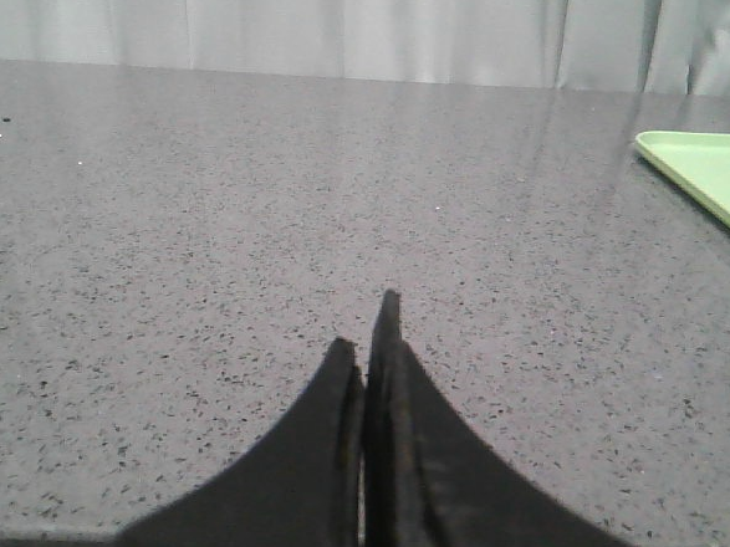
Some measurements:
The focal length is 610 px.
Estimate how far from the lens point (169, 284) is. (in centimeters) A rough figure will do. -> 29 centimeters, roughly.
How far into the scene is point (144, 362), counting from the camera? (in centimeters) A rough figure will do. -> It's 24 centimeters away.
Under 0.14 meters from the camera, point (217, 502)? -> yes
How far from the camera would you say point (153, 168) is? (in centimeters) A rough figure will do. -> The depth is 43 centimeters.
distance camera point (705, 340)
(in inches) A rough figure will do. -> Estimated at 11 inches.
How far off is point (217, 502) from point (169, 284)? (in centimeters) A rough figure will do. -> Close to 24 centimeters.
